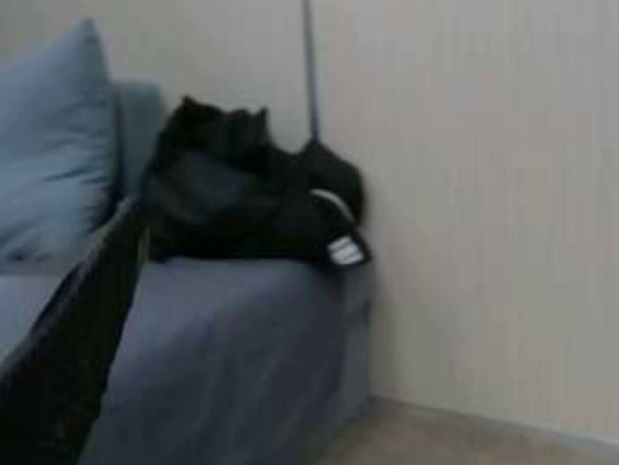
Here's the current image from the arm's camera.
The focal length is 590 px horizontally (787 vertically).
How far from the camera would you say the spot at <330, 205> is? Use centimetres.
109.2 cm or so.
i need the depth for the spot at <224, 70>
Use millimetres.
Its depth is about 1347 mm.
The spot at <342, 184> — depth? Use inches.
Approximately 45.1 in.
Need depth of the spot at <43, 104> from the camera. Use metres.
1.293 m.
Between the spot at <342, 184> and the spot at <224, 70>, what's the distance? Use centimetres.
Approximately 38.1 cm.
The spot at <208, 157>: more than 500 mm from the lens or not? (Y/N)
Y
